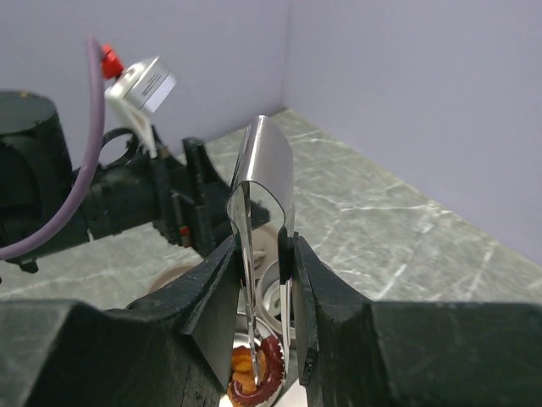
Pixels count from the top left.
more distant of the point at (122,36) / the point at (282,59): point at (282,59)
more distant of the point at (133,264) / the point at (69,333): point at (133,264)
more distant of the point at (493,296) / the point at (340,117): point at (340,117)
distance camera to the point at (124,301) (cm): 45.9
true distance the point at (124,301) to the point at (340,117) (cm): 55.1
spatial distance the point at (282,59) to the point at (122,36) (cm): 37.1
